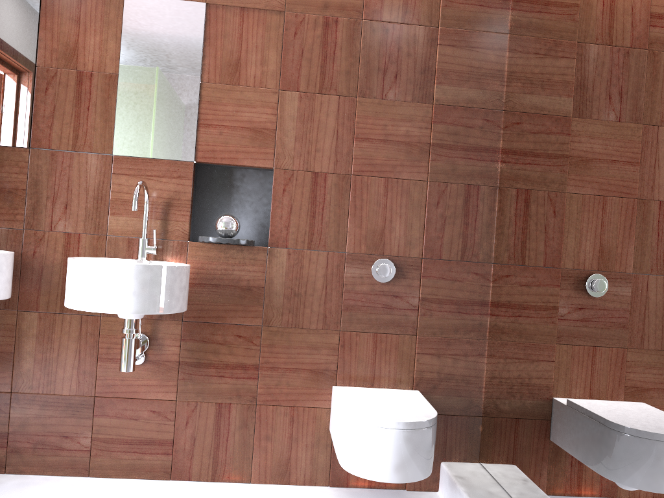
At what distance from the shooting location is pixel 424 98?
236 cm

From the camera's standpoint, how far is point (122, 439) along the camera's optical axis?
2.27 metres

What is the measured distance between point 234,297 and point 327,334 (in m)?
0.40

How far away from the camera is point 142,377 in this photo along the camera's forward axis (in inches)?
89.5

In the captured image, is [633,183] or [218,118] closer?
[633,183]

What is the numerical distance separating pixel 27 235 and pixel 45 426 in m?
0.75

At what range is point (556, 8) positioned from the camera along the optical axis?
6.43 feet

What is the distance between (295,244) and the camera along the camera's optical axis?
2.32 meters

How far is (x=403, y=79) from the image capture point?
236 centimetres

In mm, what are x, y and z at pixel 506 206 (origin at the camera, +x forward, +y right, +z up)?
(2281, 691, 168)

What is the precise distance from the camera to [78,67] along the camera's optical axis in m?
2.25

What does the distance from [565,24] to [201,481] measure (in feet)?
7.02

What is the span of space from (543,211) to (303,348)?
106 centimetres

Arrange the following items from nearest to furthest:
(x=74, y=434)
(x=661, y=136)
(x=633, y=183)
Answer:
(x=661, y=136) < (x=633, y=183) < (x=74, y=434)

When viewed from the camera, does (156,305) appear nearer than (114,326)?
Yes

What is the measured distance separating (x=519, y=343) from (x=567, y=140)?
0.73m

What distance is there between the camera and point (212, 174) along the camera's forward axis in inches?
94.9

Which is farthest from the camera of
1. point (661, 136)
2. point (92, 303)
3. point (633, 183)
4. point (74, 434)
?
point (74, 434)

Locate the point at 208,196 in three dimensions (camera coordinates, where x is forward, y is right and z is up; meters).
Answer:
(2.41, -0.52, 0.22)

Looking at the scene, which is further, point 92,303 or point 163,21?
point 163,21

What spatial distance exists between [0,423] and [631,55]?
2.49 m

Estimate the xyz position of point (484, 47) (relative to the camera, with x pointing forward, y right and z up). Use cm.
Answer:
(238, 63, 83)

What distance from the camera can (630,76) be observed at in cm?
149
